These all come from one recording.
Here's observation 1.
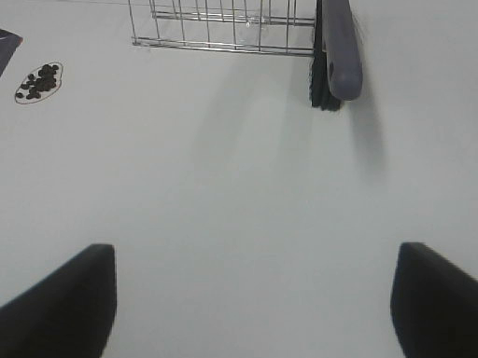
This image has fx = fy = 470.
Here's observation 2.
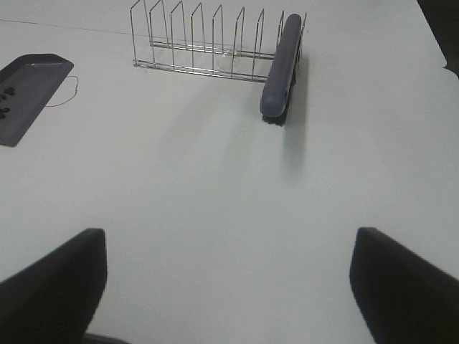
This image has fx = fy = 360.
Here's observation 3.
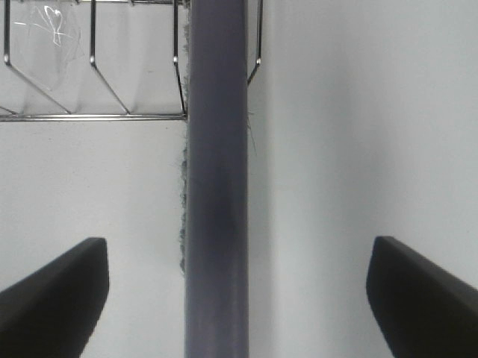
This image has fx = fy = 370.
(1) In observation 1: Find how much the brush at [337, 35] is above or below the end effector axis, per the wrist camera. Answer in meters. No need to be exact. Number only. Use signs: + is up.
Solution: 0.02
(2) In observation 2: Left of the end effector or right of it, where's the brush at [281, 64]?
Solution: right
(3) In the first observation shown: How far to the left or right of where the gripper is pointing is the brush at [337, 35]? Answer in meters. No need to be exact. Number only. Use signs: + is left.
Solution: -0.08
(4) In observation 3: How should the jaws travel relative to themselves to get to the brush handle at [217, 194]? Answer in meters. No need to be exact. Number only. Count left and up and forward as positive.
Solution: [0.01, 0.00, 0.05]
